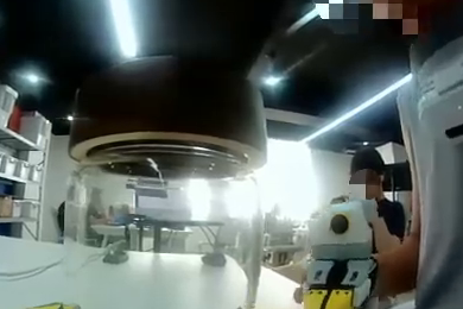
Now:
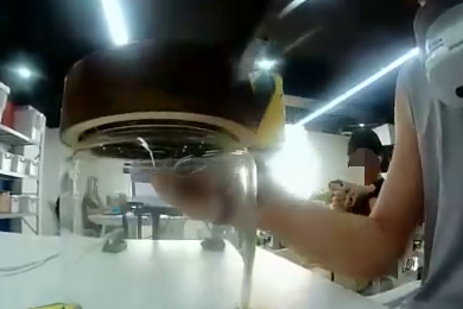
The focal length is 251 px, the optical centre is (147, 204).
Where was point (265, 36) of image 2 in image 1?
[272, 52]
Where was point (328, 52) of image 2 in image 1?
[334, 70]
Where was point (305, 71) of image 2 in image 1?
[310, 89]
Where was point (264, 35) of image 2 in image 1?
[271, 51]
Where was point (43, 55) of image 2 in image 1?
[51, 61]
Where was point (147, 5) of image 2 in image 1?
[157, 17]
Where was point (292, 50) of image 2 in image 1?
[298, 67]
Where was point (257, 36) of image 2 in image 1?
[264, 53]
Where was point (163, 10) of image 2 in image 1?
[172, 22]
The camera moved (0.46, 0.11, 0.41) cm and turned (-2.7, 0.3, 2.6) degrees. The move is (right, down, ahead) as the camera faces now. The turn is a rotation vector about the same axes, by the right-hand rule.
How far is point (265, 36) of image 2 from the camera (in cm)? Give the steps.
Match in image 1: (272, 52)
Lens distortion: too large to triangulate
Depth ≈ 230.0 cm
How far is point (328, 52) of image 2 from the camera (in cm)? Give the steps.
Match in image 1: (334, 70)
Lens distortion: too large to triangulate
Depth ≈ 223.8 cm
